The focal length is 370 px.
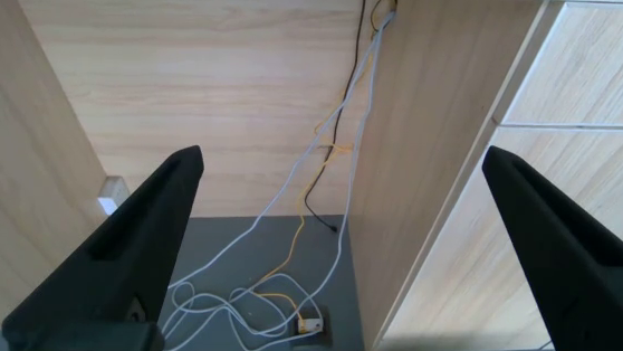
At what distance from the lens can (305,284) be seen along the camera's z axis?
44.00 inches

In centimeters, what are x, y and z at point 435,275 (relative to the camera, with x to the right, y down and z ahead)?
(20.2, 16.3, 60.6)

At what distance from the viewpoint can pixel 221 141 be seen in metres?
1.03

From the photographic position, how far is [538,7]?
30.9 centimetres

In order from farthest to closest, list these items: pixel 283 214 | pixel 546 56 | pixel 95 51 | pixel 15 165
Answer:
pixel 283 214 > pixel 95 51 > pixel 15 165 > pixel 546 56

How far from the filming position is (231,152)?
3.482 feet

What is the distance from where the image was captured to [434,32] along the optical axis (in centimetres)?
53.8

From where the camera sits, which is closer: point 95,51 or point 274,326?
point 95,51

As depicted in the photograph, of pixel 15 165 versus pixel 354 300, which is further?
pixel 354 300

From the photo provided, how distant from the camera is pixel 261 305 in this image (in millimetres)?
1080

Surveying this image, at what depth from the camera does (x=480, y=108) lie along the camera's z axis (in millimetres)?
406

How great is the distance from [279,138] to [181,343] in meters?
0.61

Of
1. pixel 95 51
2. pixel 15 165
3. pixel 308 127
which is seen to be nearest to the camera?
pixel 15 165

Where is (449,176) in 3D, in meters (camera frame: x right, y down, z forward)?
(0.180, 0.002, 0.487)

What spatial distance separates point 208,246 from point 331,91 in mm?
627

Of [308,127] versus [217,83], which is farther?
[308,127]

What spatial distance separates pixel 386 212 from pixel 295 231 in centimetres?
49.3

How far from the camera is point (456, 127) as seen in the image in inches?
18.44

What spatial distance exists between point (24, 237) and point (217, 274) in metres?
0.50

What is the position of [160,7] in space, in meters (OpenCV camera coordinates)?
(-0.307, -0.341, 0.771)

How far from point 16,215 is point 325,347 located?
2.551 feet

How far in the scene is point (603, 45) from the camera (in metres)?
0.32

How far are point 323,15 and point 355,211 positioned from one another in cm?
56.2
